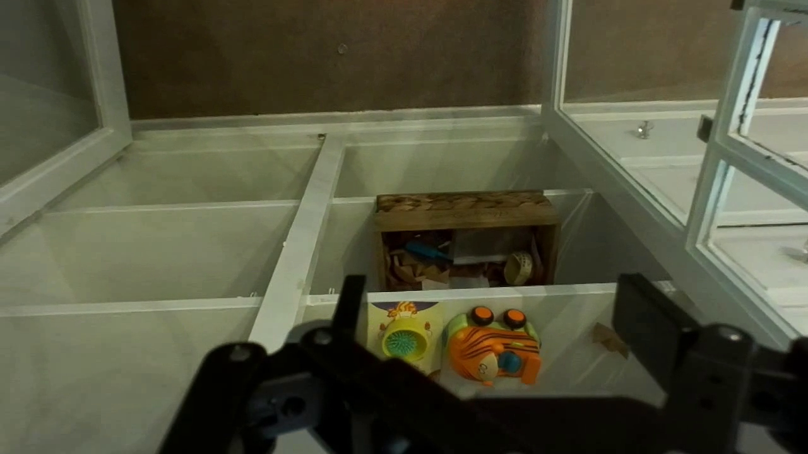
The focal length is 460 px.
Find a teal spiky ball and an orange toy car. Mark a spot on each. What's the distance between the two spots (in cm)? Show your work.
Teal spiky ball: pixel (402, 339), depth ≈ 59.4 cm
Orange toy car: pixel (495, 347), depth ≈ 55.9 cm
Gap in the image plane ≈ 11.2 cm
Depth gap = 59.4 - 55.9 = 3.5 cm
Distance = sqrt(gap in the image plane^2 + depth gap^2) = sqrt(11.2^2 + 3.5^2) = 11.7 cm
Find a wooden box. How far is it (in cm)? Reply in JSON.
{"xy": [506, 209], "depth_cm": 75.7}
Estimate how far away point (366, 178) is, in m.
1.133
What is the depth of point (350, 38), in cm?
105.9
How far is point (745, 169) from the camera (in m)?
0.409
